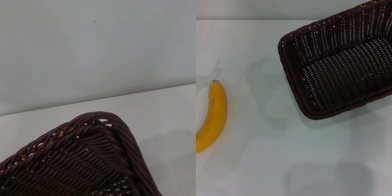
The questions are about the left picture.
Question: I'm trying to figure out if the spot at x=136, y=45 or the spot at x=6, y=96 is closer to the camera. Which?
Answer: The spot at x=136, y=45, it seems.

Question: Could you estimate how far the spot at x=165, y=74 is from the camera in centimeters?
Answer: About 41.4cm from the camera.

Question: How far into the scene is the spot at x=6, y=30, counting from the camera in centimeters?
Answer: The spot at x=6, y=30 sits about 35.3cm away.

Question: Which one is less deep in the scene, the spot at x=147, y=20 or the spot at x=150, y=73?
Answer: Pretty sure it's the spot at x=147, y=20.

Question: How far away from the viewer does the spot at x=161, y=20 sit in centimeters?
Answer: Its depth is about 32.4cm.

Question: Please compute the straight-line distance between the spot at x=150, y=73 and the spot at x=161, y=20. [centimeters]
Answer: About 11.0cm apart.

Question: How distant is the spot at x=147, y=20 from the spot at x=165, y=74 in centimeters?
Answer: About 11.8cm.

